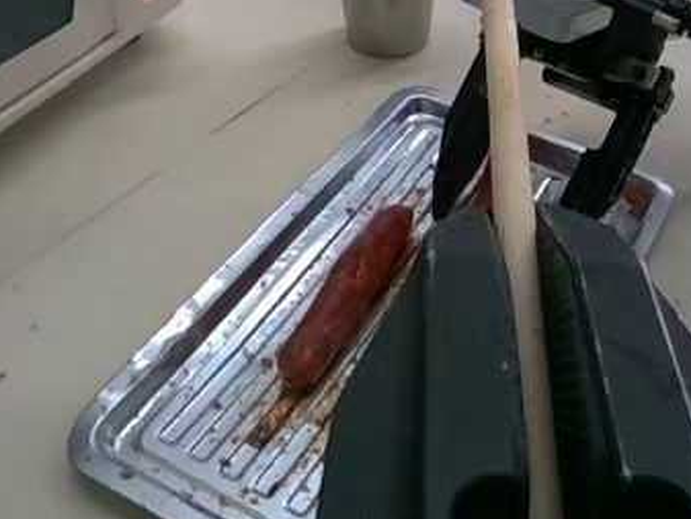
Prompt: From where this photo was taken, how far away is point (232,81)?
A) 430 mm
B) 213 mm
Response: A

Prompt: am i right that point (620,265) is further from camera than the skewer at (505,181)
A) No
B) Yes
Response: A

Prompt: In this picture, how far from the camera is point (181,204)?
A) 207 mm
B) 69 mm
C) 359 mm
D) 120 mm
Response: C

Prompt: What's the as-the-crow-flies distance from the skewer at (505,181) to point (665,31)?
A) 104 mm
B) 196 mm
Response: B

Prompt: How far is point (665,31) from where the picture was taken?
A) 260 mm
B) 517 mm
Response: A

